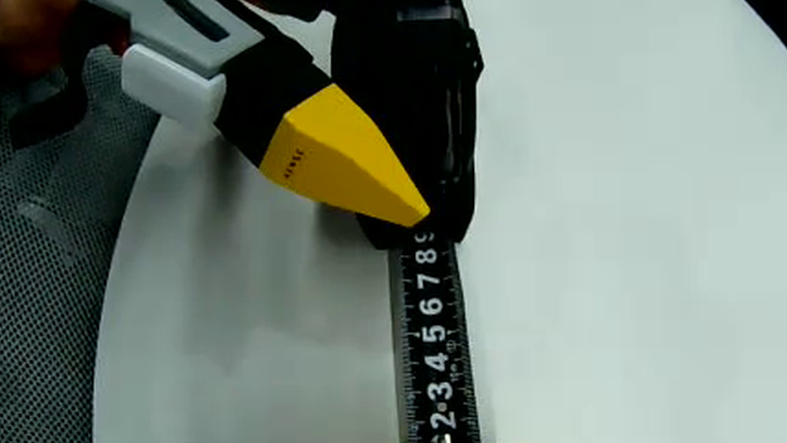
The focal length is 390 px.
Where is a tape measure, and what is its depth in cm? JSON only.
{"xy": [442, 434], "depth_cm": 10.9}
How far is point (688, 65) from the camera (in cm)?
20.3
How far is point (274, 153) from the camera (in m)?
0.10
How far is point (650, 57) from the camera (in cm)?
20.4
